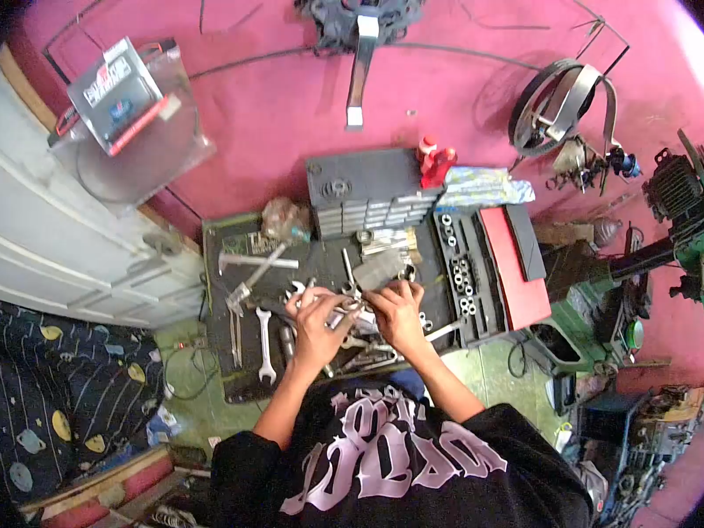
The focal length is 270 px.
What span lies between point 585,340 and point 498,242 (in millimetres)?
891

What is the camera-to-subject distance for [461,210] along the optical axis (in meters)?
0.76

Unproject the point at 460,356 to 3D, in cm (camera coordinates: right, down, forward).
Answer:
(60.6, 51.4, 136.8)

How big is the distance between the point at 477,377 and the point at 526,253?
958 millimetres

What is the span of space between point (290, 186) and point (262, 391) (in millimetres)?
523

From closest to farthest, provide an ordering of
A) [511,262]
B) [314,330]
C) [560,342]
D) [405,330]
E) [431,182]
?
[314,330] → [405,330] → [431,182] → [511,262] → [560,342]

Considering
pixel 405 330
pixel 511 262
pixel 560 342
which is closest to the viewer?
pixel 405 330

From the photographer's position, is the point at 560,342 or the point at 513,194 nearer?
the point at 513,194

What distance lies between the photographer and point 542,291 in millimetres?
690

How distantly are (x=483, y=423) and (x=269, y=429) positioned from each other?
1.175 feet

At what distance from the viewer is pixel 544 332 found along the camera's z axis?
4.273ft

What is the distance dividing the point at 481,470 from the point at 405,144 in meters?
0.66

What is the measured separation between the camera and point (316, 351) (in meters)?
0.41

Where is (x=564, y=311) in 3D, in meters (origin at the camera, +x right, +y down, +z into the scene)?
(1.001, 0.223, 0.980)

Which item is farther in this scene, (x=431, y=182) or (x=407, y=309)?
(x=431, y=182)

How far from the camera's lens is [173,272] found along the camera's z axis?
76.9 cm

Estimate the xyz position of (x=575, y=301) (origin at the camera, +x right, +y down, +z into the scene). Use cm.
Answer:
(104.3, 17.4, 93.7)

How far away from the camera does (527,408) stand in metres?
1.27

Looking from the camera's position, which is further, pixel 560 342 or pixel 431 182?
pixel 560 342

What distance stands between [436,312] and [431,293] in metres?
0.06

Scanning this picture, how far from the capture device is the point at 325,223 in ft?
2.07

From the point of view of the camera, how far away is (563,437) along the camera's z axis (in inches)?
44.54

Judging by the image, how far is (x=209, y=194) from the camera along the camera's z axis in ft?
2.02
